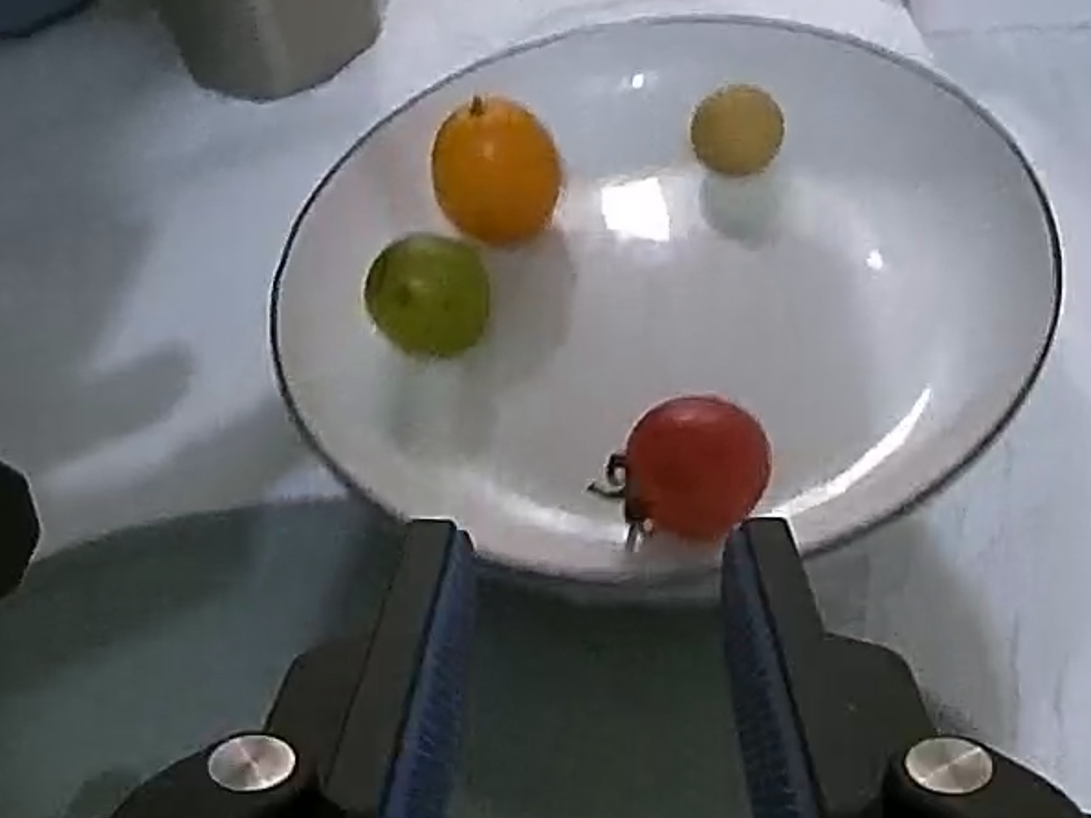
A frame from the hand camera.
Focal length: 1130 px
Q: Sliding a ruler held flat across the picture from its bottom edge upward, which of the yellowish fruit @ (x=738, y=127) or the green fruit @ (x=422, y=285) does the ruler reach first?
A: the green fruit
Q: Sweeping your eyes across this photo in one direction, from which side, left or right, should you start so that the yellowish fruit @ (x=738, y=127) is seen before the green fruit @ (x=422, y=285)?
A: right
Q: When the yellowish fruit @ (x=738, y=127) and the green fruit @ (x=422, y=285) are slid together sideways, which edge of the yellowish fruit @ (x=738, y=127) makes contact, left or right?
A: left
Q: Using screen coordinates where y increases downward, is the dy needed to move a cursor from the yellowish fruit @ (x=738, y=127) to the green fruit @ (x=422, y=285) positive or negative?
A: positive
